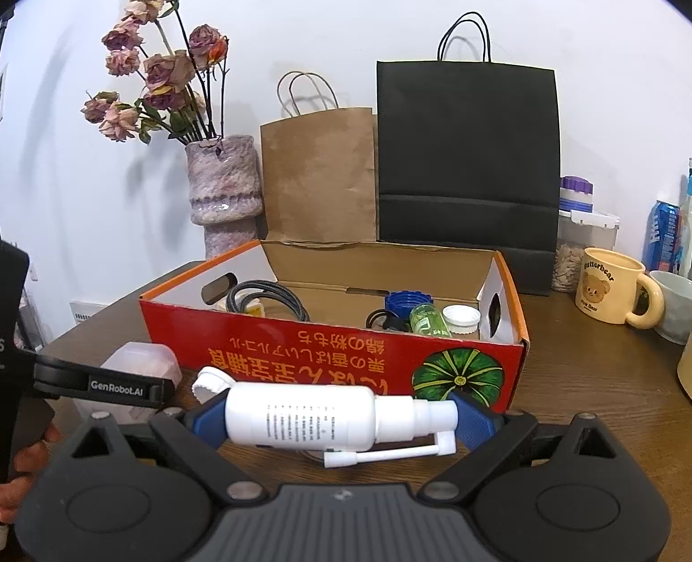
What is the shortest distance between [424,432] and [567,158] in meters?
0.549

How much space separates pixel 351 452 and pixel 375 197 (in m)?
0.435

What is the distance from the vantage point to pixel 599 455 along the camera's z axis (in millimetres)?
61

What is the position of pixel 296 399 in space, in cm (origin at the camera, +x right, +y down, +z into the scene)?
(-1.8, 4.2, 11.3)

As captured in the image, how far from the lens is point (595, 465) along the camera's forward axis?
0.162 feet

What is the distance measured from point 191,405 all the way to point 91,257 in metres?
0.936

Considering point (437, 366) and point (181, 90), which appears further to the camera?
point (181, 90)

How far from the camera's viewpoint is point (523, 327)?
0.190 meters

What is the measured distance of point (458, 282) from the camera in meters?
0.398

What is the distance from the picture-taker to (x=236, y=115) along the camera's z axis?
0.577m

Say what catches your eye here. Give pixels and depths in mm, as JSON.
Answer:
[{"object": "yellow mug", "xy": [614, 292], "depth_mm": 314}, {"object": "red box", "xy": [344, 353], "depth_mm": 213}]

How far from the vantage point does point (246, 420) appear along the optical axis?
10.5 cm

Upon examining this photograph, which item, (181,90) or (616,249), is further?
(616,249)

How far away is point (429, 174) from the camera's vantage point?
0.424 metres

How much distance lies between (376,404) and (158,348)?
0.215 metres

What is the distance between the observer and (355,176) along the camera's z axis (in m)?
0.496

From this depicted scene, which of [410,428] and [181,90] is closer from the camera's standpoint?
[410,428]

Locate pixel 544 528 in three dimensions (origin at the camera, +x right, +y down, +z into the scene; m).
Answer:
(0.033, 0.040, 0.036)
